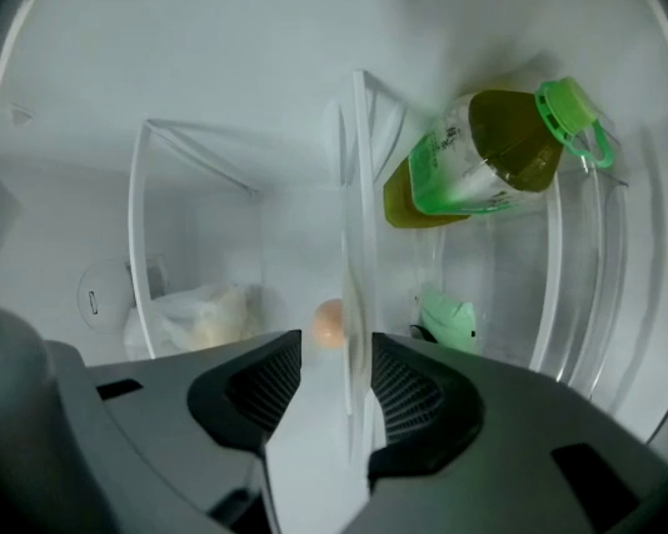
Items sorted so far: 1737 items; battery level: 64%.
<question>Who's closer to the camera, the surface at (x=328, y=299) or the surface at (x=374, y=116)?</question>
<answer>surface at (x=374, y=116)</answer>
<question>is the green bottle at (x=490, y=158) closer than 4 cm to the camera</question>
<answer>No</answer>
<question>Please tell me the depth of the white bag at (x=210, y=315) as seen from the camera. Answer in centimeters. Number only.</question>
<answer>27.3</answer>
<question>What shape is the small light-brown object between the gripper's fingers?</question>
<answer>It is rounded, like an egg.</answer>
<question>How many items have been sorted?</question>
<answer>1737 items</answer>
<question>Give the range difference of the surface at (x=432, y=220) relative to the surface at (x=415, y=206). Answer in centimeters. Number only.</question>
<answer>5.2</answer>
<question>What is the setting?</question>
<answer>It looks like the inside of a white refrigerator with clear bins or shelves.</answer>
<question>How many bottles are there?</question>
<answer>There is one bottle.</answer>
